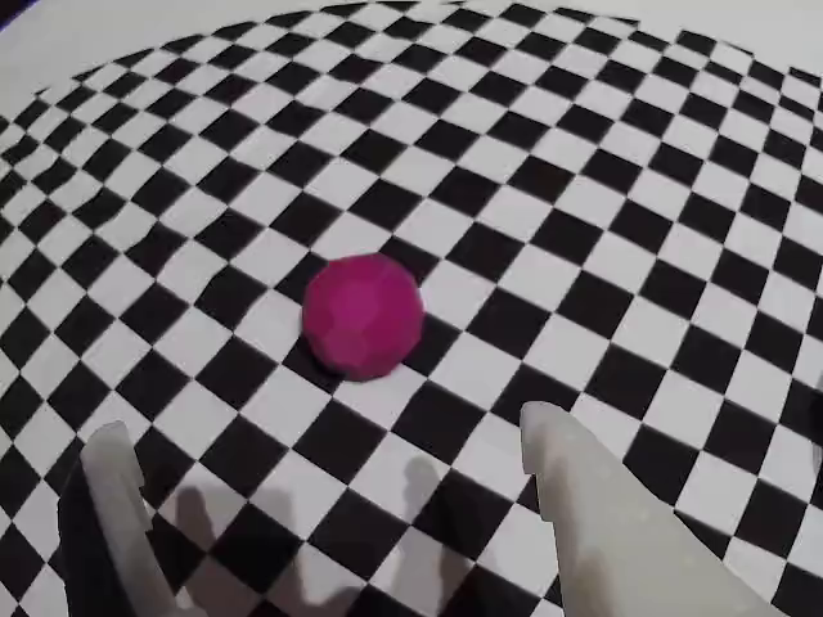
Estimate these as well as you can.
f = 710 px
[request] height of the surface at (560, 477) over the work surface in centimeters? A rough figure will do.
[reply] approx. 9 cm
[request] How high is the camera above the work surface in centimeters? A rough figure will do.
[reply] approx. 18 cm
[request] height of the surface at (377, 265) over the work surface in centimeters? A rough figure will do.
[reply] approx. 3 cm
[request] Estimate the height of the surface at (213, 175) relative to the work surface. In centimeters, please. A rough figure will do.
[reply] approx. 0 cm
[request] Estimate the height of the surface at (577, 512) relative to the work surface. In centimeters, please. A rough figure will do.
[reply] approx. 9 cm
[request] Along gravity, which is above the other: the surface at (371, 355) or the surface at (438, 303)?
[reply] the surface at (371, 355)
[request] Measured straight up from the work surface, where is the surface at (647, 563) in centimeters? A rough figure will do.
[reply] approx. 10 cm
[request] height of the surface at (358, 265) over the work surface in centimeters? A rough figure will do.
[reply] approx. 3 cm
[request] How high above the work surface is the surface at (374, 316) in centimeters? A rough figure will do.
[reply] approx. 3 cm
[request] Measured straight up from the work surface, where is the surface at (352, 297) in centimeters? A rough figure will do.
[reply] approx. 3 cm
